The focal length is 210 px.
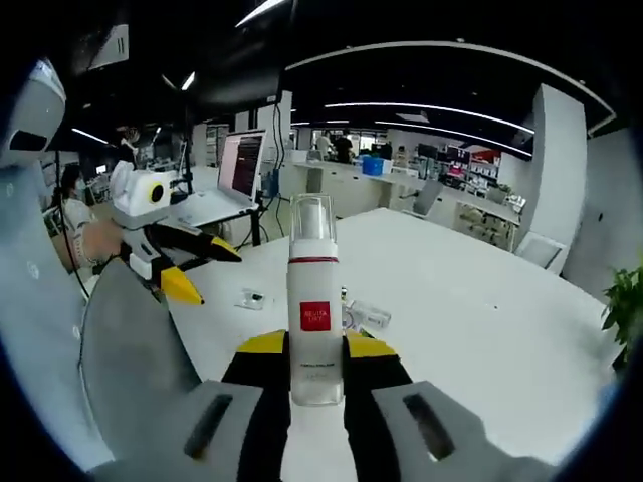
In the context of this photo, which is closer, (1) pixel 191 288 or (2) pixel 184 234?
(1) pixel 191 288

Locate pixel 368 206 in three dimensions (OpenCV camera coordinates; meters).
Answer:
(0.664, -0.466, 2.791)

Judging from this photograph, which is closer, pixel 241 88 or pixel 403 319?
pixel 403 319

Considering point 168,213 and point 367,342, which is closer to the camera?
point 367,342

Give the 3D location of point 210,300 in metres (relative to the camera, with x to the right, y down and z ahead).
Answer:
(-0.246, 0.136, 0.422)

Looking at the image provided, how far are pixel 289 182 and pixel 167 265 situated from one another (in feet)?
12.311

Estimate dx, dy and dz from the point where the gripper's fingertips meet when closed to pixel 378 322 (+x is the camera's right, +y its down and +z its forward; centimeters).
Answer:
(10.6, 10.8, 25.9)

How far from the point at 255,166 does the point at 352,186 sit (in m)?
2.369

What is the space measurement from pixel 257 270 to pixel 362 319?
30.3 cm

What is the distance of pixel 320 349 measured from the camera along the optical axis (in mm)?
96

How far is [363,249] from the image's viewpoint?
70.2 centimetres

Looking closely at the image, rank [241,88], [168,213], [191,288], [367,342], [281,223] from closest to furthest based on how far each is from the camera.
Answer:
[367,342]
[191,288]
[168,213]
[241,88]
[281,223]

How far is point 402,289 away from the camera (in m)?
0.501

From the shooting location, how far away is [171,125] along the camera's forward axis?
110.6 cm

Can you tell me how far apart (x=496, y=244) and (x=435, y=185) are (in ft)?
6.961

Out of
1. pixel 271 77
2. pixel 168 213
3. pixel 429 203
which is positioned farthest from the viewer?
pixel 429 203

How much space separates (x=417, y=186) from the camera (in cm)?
239.2

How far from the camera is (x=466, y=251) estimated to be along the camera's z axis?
0.726 m

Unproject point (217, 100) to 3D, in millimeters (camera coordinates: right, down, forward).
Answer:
(-338, -465, 531)

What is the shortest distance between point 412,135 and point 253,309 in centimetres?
596.9

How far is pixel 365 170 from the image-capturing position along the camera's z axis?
9.144ft

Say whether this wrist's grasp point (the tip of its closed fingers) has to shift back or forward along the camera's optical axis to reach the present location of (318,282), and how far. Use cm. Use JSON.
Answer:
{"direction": "back", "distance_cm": 2.1}

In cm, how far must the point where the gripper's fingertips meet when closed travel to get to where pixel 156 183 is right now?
24.3

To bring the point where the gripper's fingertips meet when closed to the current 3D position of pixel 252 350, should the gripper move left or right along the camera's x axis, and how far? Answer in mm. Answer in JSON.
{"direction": "left", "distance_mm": 42}

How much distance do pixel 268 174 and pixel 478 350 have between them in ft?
13.842

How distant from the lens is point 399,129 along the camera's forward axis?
496.5 centimetres

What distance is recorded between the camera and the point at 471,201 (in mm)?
1983
